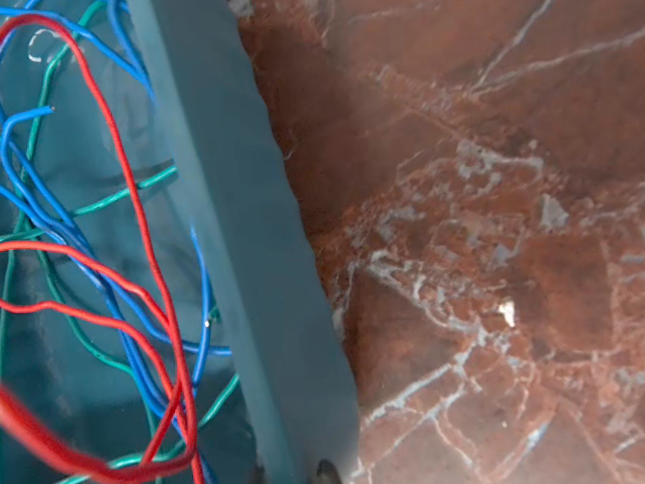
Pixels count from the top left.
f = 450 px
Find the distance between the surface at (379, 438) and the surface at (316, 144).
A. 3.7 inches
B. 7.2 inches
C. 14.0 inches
A
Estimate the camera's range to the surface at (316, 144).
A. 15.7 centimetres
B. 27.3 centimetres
A
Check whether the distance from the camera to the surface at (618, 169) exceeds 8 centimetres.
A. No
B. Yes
B
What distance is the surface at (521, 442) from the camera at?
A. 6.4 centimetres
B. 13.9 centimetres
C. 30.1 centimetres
B
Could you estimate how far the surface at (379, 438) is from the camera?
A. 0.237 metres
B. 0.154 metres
B
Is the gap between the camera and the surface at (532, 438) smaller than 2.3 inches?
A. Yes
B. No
B
